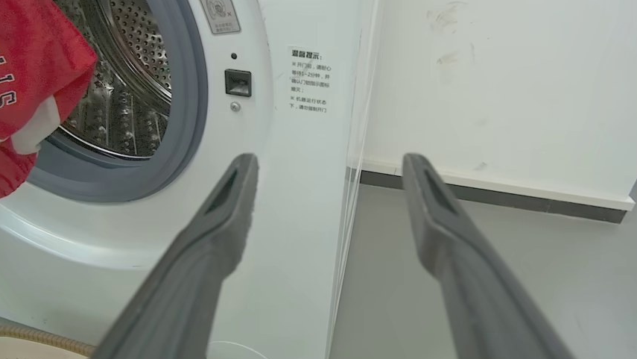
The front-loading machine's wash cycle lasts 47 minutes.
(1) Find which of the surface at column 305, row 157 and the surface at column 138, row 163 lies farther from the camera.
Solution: the surface at column 138, row 163
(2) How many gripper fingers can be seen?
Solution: Two
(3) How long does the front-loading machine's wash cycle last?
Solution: 47 minutes
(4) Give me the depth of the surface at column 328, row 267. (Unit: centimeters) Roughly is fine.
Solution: roughly 38 cm
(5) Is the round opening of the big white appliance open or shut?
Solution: It is open, with the metal drum showing inside.
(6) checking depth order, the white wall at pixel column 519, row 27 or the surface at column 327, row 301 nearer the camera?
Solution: the surface at column 327, row 301
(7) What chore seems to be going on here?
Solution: Laundry is being loaded into or taken out of a washing machine.
